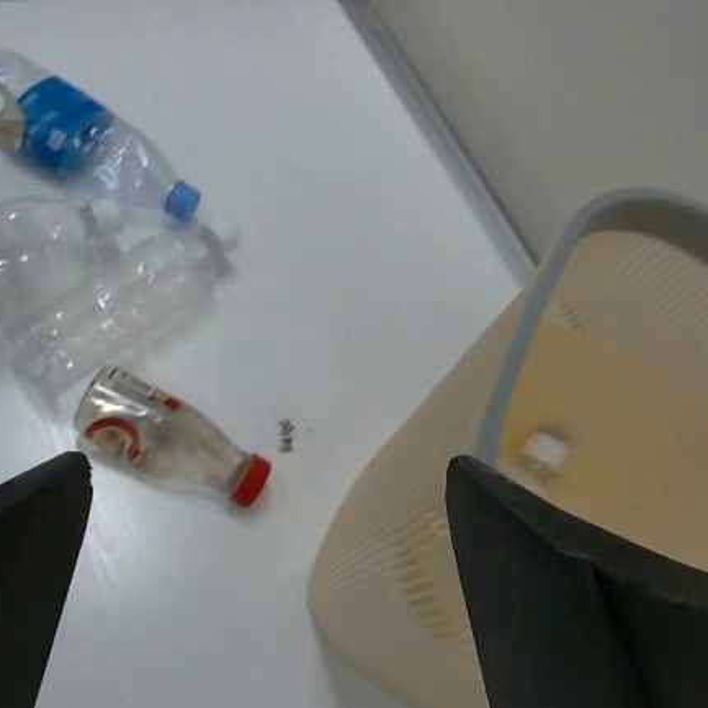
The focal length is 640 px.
Fill the blank with left or right so the sentence is correct for the camera view: 'The gripper is not to the ___ of the bottle at <133, 425>.'
A. right B. left
Answer: B. left
Which side should I shove the beige bin at <645, 350> from, right or left, so it slides out of the frame across the more distant side edge?
A. left B. right
Answer: B. right
Which half of a non-mirrored copy of this photo contains the bottle at <133, 425>, right or left?
A. right B. left
Answer: B. left
Suppose the image were accidentally flipped top-to-bottom. On which side of centre would the beige bin at <645, 350> then be, right or left?
A. right B. left
Answer: A. right
